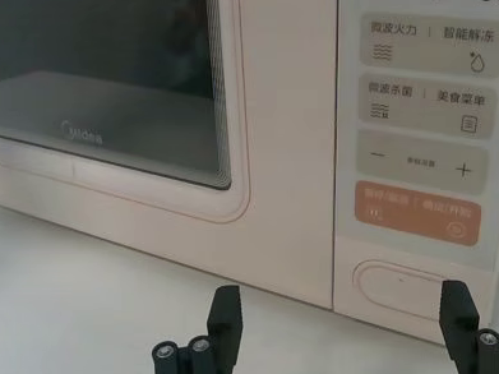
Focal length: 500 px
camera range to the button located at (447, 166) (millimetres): 216
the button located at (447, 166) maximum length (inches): 2
